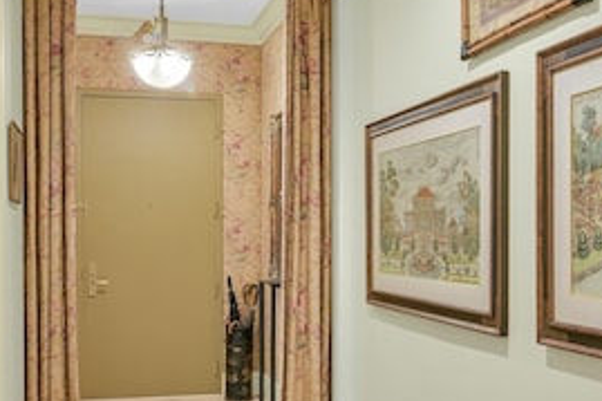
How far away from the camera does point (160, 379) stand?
5807mm

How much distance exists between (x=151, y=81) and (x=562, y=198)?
3339 mm

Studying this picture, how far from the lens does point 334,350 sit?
3.96 metres

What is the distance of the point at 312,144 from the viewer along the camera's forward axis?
3938 millimetres

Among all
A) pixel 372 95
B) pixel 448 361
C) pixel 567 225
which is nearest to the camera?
pixel 567 225

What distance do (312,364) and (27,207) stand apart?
149 centimetres

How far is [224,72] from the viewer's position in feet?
19.7

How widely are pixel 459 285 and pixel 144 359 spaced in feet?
12.0

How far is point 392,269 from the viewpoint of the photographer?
10.6 feet

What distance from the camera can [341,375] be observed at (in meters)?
3.86

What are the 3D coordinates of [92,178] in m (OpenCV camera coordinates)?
(-1.46, -0.15, 5.75)

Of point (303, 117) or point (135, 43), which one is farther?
point (135, 43)

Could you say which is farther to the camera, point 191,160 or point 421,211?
point 191,160

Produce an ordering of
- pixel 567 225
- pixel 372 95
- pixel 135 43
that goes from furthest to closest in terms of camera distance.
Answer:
1. pixel 135 43
2. pixel 372 95
3. pixel 567 225

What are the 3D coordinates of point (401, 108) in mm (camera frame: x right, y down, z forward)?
(386, -349, 3185)

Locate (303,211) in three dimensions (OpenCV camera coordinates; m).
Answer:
(0.01, 0.06, 3.93)

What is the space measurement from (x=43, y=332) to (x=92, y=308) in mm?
2186

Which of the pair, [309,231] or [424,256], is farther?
[309,231]

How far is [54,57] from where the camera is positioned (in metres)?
3.62

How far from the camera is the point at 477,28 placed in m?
2.56

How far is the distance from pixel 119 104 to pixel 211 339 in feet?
5.90

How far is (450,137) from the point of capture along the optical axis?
271cm

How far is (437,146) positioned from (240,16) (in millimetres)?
3158
